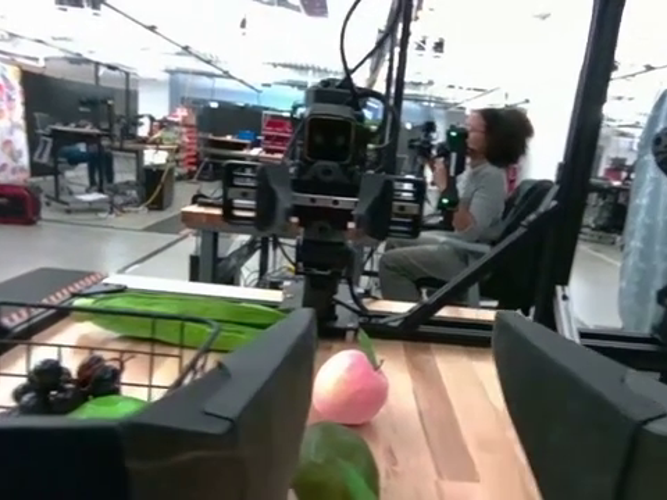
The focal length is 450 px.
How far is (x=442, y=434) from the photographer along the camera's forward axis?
1.558 feet

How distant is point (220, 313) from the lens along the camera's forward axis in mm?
648

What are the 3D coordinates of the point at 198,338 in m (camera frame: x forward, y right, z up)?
(0.622, -0.181, -0.119)

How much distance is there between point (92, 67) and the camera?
5.218 metres

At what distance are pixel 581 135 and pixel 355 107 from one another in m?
0.406

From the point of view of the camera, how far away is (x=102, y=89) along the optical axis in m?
5.223

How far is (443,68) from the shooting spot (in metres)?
4.688

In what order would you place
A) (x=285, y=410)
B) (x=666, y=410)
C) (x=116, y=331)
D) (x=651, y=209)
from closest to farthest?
1. (x=666, y=410)
2. (x=285, y=410)
3. (x=116, y=331)
4. (x=651, y=209)

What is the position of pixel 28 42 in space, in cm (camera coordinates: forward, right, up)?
(516.4, -329.8, 225.8)

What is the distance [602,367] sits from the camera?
7.0cm

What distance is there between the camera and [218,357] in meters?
0.609

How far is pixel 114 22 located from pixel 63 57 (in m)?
0.698

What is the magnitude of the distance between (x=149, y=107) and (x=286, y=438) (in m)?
5.834

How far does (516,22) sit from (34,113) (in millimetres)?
5204

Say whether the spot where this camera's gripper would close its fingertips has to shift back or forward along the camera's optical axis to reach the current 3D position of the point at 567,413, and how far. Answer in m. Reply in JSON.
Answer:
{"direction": "back", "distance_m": 0.038}

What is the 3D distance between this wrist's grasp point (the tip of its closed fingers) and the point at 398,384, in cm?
49.7

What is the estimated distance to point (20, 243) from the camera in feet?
12.966

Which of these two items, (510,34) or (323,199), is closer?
(323,199)

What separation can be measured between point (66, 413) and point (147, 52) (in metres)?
5.663

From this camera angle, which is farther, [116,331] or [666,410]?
[116,331]

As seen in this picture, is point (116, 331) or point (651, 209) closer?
point (116, 331)

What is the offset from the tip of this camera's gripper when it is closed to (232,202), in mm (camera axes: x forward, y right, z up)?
(293, -106, 62)

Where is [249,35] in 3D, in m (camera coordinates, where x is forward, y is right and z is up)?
(5.058, -0.916, 2.371)

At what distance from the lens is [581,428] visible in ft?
0.218

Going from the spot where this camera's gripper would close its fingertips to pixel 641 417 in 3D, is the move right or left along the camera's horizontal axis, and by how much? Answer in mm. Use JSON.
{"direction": "right", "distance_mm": 21}

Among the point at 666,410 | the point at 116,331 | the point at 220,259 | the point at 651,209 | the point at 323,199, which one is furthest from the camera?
the point at 651,209

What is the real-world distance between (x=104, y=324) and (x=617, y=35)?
809mm
